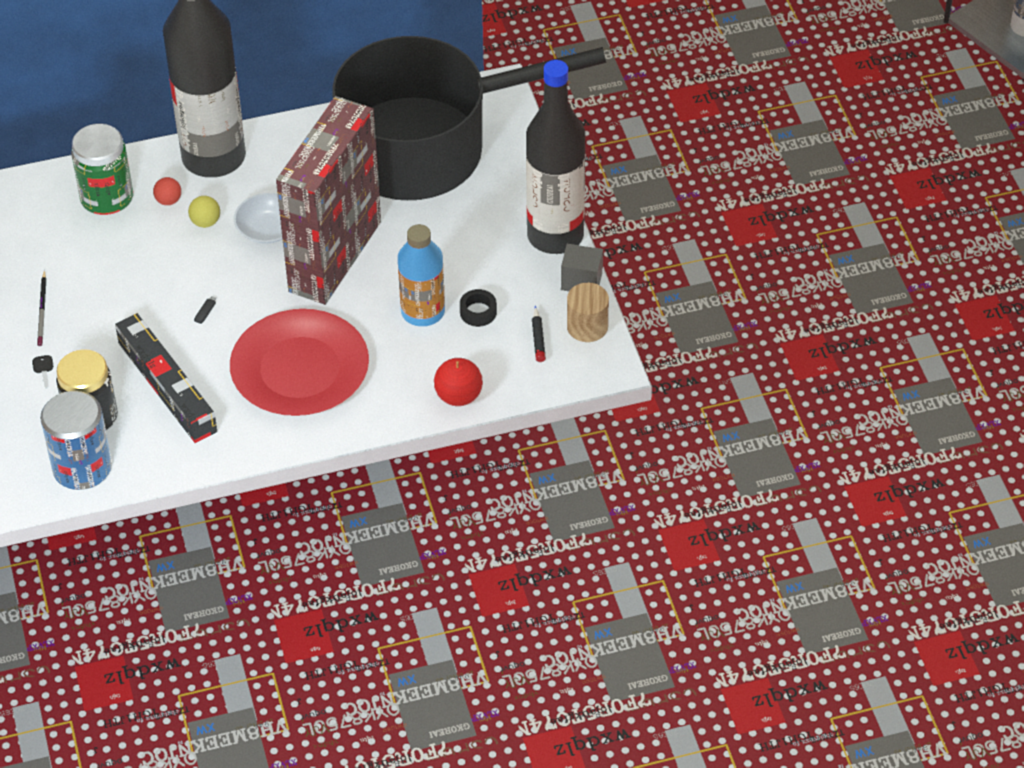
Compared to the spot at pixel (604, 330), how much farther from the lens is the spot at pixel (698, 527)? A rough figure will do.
Roughly 0.8 metres.
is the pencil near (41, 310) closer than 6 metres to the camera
yes
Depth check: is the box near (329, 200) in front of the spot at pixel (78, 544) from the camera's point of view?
yes
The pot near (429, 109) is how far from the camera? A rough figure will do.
About 3.8 metres from the camera.
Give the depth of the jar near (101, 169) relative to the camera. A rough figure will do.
The jar near (101, 169) sits about 3.6 metres away.
